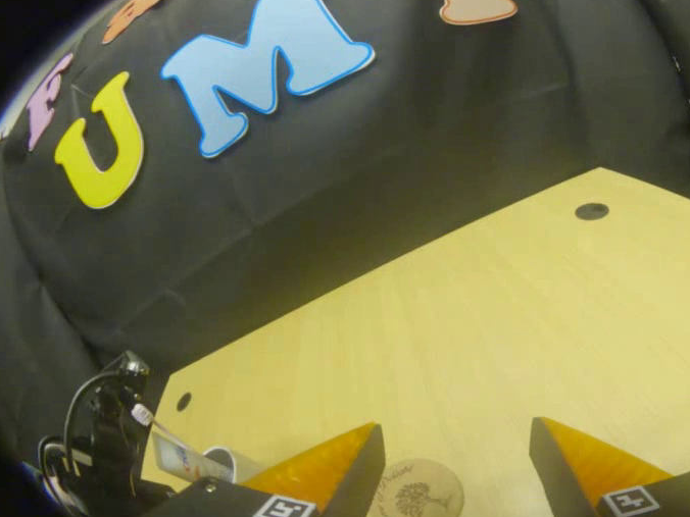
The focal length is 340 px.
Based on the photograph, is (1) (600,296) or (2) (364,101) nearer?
(1) (600,296)

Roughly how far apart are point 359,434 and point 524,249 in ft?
1.25

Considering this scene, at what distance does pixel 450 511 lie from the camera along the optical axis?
0.566ft

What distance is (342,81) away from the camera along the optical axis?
468mm

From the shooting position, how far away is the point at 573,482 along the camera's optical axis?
0.06 meters

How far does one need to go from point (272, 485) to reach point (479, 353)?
27.2 centimetres

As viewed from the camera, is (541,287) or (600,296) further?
(541,287)

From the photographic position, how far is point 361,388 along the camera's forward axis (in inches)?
13.86

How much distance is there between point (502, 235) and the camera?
18.00 inches

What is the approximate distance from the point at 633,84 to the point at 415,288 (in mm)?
574

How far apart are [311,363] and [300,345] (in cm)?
6.1

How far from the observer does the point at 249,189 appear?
0.57 m

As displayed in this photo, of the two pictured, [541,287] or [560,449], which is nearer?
[560,449]

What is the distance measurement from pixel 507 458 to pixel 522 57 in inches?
25.33

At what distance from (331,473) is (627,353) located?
0.878 feet

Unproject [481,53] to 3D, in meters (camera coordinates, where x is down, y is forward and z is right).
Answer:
(-0.399, 0.417, 0.186)

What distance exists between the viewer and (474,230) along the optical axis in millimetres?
512

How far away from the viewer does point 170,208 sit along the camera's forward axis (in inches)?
23.34

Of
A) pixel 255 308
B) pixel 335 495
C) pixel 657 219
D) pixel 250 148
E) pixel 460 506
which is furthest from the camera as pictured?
pixel 255 308

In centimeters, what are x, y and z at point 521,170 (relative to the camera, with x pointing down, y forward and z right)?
(-18.7, 50.8, 30.1)

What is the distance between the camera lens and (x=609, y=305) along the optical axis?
0.803 feet

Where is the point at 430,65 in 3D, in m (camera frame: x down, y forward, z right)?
(-0.361, 0.441, 0.107)

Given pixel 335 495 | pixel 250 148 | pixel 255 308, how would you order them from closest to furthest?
1. pixel 335 495
2. pixel 250 148
3. pixel 255 308
